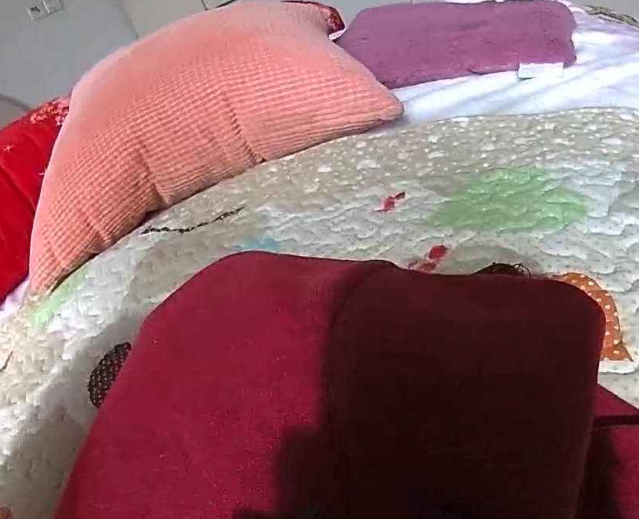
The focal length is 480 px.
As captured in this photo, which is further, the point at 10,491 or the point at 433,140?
the point at 433,140

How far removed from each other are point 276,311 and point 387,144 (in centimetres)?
27.7

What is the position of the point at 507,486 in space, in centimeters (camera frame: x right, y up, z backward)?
(4.6, -5.4, -10.2)

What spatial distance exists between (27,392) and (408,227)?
334mm

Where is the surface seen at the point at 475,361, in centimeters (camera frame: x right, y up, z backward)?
(4.3, -2.7, -12.5)

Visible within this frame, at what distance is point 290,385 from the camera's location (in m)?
0.143

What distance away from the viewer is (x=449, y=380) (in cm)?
12.4

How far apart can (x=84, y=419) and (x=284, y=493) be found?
21.9 cm

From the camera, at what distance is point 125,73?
1.589 feet

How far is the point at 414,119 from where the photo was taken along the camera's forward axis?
445mm

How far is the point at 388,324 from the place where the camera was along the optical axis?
143 mm

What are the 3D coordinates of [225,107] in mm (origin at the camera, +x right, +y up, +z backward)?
(-87, 145, -432)

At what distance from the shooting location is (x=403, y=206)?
12.44 inches

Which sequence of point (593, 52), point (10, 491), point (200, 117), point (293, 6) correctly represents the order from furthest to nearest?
point (293, 6), point (593, 52), point (200, 117), point (10, 491)

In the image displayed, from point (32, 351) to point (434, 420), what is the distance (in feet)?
1.377

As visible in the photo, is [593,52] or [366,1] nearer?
[593,52]

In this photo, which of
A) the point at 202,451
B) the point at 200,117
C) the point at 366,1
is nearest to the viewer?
the point at 202,451

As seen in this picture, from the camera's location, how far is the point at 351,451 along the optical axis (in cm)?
12.0

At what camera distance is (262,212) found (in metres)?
0.392

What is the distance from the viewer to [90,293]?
0.418 metres

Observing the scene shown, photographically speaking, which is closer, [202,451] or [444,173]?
[202,451]

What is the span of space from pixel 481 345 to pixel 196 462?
0.094m

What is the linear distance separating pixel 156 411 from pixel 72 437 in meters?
0.159
